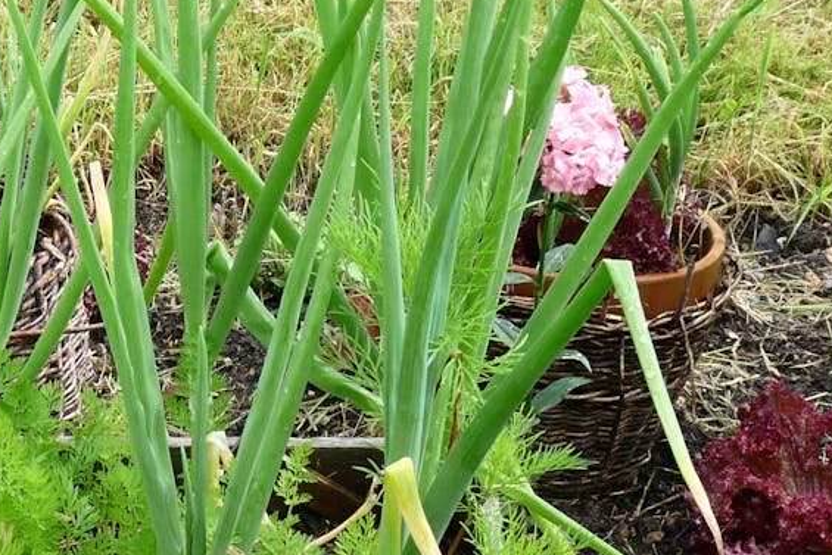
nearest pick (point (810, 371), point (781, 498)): point (781, 498)
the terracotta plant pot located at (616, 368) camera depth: 167 centimeters
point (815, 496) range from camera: 159 centimeters
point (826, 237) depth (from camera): 205 centimeters
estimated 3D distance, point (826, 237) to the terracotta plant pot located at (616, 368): 46 centimeters
